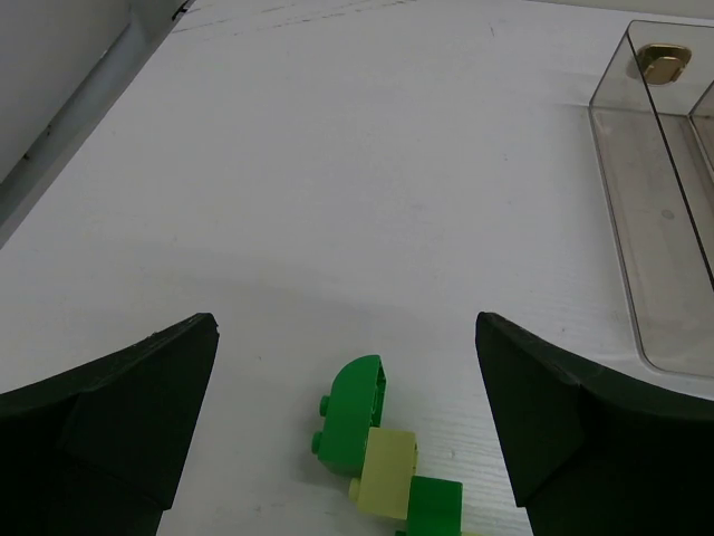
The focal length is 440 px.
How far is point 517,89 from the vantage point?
0.35 m

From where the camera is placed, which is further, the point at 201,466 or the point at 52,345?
the point at 52,345

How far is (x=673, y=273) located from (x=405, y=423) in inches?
7.41

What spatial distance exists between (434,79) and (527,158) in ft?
0.36

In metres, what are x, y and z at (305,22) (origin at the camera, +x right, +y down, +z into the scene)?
(-0.052, -0.237, 0.408)

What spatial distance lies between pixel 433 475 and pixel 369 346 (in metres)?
0.07

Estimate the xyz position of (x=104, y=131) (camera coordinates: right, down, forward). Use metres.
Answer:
(-0.192, -0.107, 0.324)

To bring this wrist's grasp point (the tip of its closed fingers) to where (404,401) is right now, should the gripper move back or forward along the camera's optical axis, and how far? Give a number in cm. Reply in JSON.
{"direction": "forward", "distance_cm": 6.8}

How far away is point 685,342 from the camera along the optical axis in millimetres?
236

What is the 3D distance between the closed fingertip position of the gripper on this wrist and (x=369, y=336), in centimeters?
8.9

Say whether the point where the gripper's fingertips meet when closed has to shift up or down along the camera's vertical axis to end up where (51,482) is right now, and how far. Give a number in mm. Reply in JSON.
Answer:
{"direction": "down", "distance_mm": 19}

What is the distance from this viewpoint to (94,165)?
30.4 centimetres

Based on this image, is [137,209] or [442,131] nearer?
[137,209]

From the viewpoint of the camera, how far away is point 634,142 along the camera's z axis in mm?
322

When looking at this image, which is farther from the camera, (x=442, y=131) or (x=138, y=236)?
(x=442, y=131)

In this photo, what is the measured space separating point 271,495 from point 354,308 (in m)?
0.10

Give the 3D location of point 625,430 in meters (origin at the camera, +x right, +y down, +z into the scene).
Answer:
(0.041, 0.024, 0.066)

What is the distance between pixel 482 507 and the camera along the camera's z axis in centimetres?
19.2

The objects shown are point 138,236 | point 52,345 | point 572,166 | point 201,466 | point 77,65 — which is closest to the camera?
point 201,466

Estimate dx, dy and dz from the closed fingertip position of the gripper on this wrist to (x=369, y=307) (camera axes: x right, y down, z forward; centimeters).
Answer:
(1.1, 0.3, 9.6)

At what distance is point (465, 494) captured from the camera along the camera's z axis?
0.640 feet

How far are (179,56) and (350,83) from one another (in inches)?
6.11

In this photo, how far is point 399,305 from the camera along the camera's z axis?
247mm

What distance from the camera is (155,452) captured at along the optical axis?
4.23 inches

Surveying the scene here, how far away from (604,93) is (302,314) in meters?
0.29

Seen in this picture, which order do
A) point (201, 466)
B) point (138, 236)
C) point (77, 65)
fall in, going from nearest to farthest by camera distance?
point (201, 466) → point (138, 236) → point (77, 65)

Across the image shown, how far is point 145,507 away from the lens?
0.10 meters
